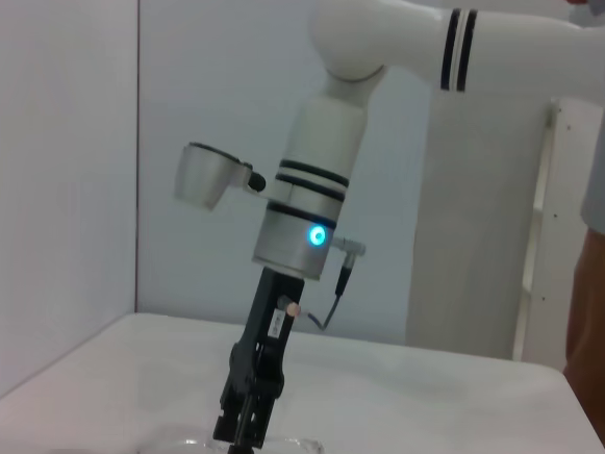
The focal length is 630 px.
**Say how far pixel (140,323) is from pixel (593,127). [cm]**
about 149.5 centimeters

**Say how far pixel (337,154) is from pixel (117,161). [cm]**
about 46.7 centimeters

**Say how far pixel (58,436) is from pixel (3,179). [cm]**
about 24.5 centimeters

